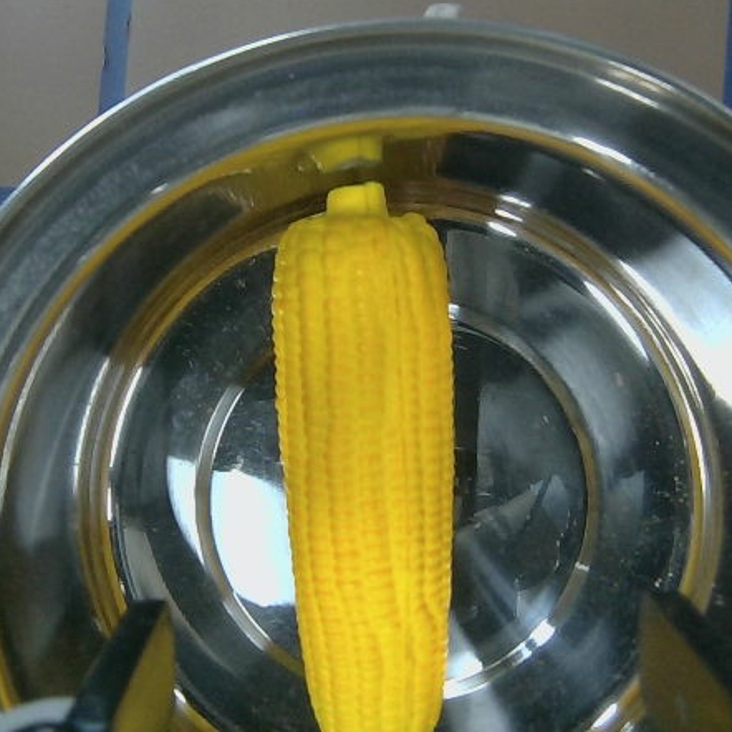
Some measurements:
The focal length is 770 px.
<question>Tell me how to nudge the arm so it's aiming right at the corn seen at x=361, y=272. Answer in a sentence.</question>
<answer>To center the corn on the tool axis, the gripper moves 0.8 cm to the left and 7.0 cm up.</answer>
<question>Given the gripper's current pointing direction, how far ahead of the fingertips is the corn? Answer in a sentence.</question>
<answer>The forward distance from the fingertips along the approach axis to the corn is 5.0 cm.</answer>
